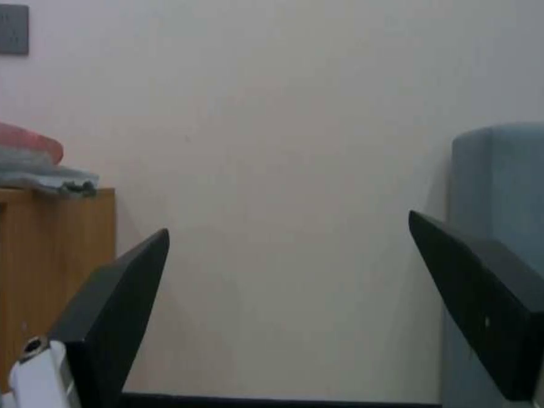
### What's the camera's distance to the table seen at column 52, row 254?
50.2 centimeters.

### How far off is the garbage bag seen at column 21, row 158 from whoever took this picture?
49.2 centimeters.

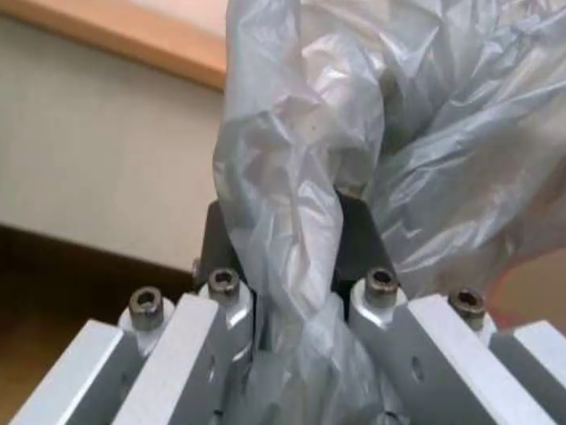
### What's the camera's distance to the spot at column 185, row 256?
41.0 centimeters.

### How far off is the spot at column 39, row 319 from whoever took this picture?
58.3 centimeters.

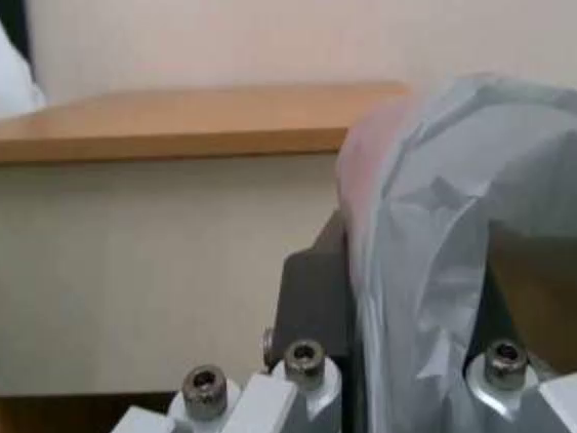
### What's the camera's distance to the spot at column 68, row 239?
39.4 centimeters.

### How far off is the spot at column 307, row 55 from whoever took this picture?
67.4 centimeters.

